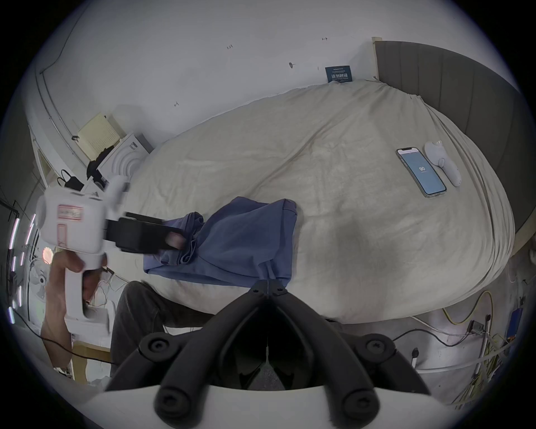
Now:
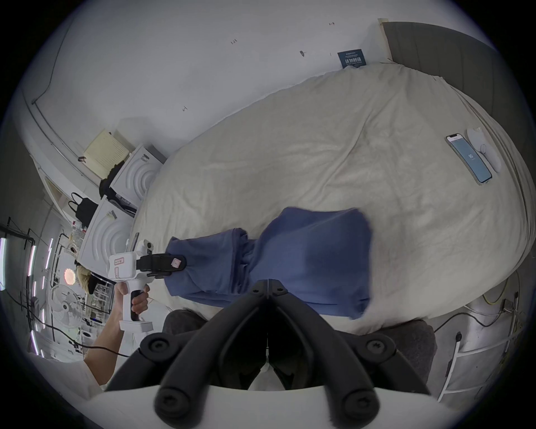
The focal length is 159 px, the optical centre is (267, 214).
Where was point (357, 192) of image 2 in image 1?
[283, 193]
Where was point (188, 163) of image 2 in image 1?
[168, 157]
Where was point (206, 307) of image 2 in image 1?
[158, 278]
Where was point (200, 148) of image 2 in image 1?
[181, 144]
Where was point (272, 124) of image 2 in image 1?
[241, 130]
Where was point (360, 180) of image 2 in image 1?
[290, 184]
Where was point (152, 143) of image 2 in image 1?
[142, 132]
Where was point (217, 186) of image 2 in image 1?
[184, 179]
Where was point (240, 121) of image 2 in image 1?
[220, 123]
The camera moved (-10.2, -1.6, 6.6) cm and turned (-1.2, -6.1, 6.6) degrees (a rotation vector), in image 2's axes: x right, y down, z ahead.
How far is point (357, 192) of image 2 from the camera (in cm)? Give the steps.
Same point in image 1: (283, 193)
Lens distortion: too large to triangulate
Estimated depth ≈ 26.2 cm
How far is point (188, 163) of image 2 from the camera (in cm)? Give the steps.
Same point in image 1: (168, 157)
Lens distortion: too large to triangulate
Estimated depth ≈ 78.6 cm
